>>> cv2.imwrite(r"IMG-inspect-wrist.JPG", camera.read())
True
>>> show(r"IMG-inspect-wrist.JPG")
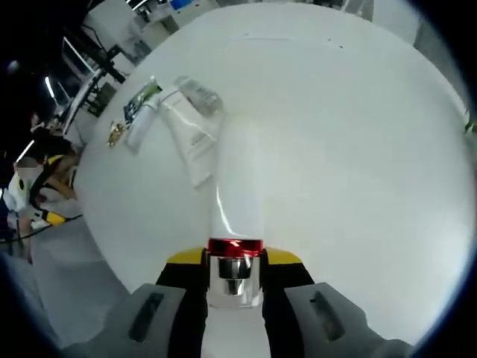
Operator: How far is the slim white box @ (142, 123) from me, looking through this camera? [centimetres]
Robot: around 23.0 centimetres
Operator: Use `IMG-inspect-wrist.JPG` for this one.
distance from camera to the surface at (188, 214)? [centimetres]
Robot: around 17.8 centimetres
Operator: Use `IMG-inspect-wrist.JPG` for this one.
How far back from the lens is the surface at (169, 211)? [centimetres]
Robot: around 18.7 centimetres
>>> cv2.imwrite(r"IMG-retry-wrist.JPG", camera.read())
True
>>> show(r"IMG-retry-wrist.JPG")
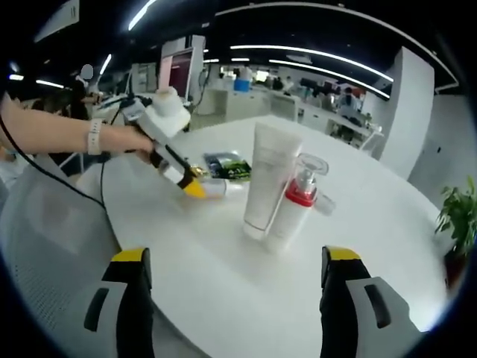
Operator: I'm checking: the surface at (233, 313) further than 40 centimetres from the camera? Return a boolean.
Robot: false
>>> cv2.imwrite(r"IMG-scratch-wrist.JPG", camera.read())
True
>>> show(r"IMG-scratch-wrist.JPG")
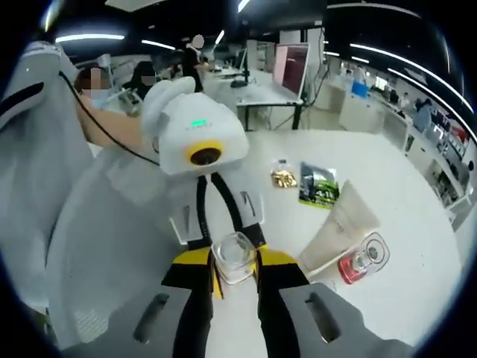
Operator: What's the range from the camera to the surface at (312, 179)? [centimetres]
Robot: around 40.3 centimetres
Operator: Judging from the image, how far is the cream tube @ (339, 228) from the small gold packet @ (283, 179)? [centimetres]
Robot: around 26.9 centimetres
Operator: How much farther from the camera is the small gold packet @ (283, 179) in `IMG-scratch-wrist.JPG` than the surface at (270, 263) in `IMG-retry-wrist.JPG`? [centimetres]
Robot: 18.0 centimetres
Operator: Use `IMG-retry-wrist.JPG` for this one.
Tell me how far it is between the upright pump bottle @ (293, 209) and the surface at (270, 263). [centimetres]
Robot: around 11.1 centimetres
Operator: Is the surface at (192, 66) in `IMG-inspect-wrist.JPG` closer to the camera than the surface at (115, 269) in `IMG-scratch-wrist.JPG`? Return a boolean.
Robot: false
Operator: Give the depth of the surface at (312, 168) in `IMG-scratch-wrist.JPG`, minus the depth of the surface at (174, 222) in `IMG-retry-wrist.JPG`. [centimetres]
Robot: 16.2 centimetres
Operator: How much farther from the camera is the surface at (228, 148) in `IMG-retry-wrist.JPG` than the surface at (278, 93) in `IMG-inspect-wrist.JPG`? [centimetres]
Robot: 36.3 centimetres
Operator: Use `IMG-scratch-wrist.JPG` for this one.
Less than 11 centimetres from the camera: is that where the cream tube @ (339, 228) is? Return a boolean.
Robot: false
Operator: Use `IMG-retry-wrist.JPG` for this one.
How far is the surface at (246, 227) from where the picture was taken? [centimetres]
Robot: around 26.2 centimetres
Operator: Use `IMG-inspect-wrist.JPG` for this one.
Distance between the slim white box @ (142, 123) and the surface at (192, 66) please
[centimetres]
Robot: around 17.8 centimetres
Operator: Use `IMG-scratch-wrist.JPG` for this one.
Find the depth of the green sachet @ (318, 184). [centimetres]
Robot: around 38.5 centimetres
